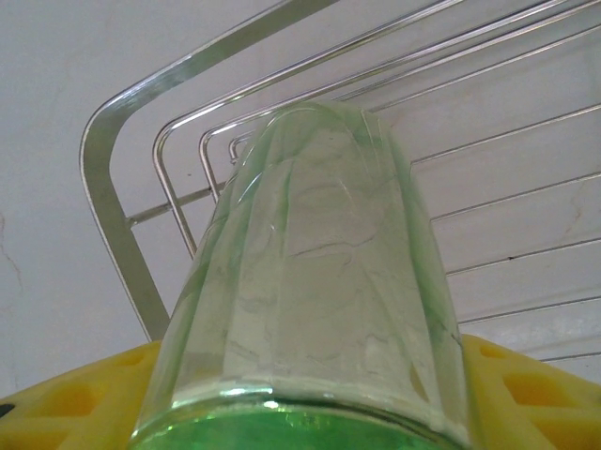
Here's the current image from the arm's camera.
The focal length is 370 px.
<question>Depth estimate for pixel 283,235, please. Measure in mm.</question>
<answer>Maybe 82 millimeters.</answer>
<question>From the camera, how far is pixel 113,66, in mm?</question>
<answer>The camera is 218 millimeters from pixel 113,66.</answer>
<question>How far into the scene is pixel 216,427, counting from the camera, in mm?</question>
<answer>About 58 millimeters from the camera.</answer>
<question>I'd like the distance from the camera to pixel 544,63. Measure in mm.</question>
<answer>Close to 176 millimeters.</answer>
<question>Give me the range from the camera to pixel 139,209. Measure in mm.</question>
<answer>Approximately 240 millimeters.</answer>
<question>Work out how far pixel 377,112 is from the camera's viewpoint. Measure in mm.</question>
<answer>Looks like 197 millimeters.</answer>
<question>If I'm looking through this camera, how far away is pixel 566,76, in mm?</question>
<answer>Estimated at 176 millimeters.</answer>
